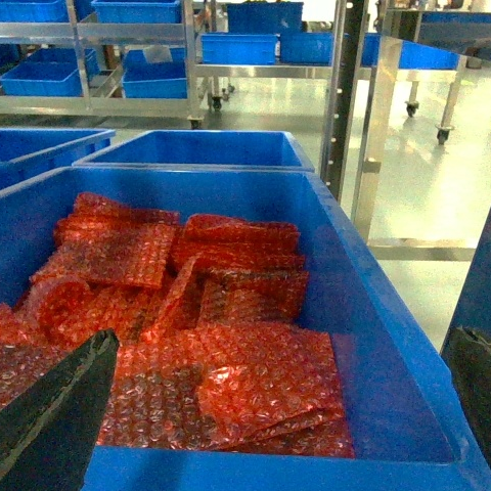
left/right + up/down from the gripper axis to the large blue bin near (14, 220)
left: 25.4 cm, then down: 11.6 cm

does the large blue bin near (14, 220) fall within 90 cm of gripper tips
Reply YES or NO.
YES

